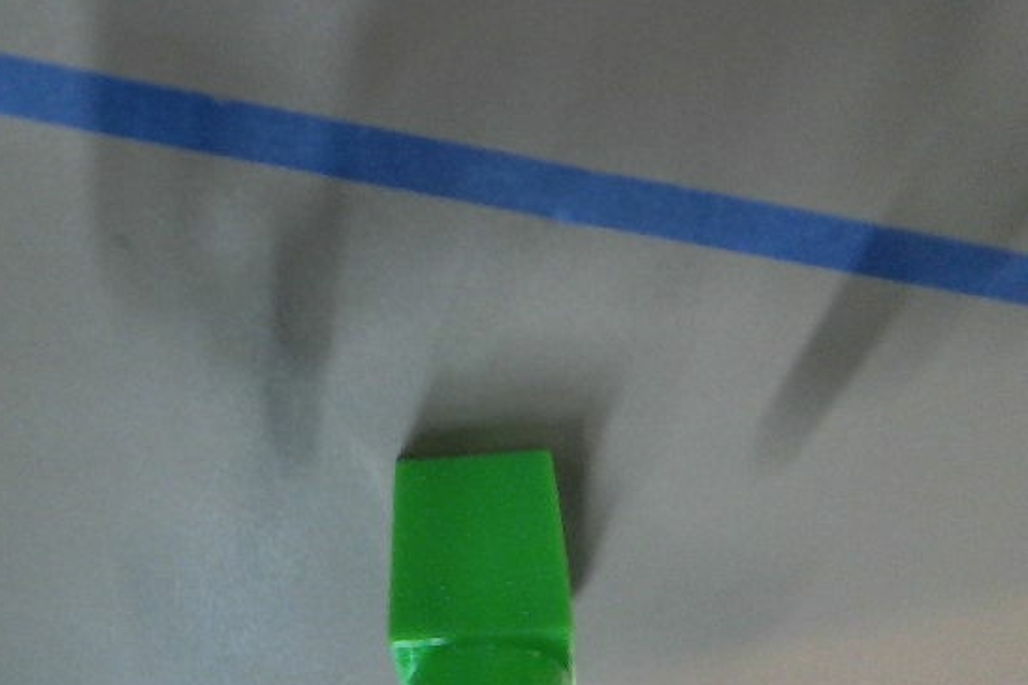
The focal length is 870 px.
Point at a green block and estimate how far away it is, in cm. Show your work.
Pixel: (482, 606)
Endpoints: (392, 580), (567, 576)
Size in pixels = √((567 − 392)² + (580 − 576)²) = 175 px
True size ≈ 3.0 cm
Distance = focal length × true size / size in pixels = 870 × 3.0 / 175 = 14.9 cm
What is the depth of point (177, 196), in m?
0.13
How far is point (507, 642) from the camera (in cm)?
14.4
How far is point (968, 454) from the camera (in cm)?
17.1
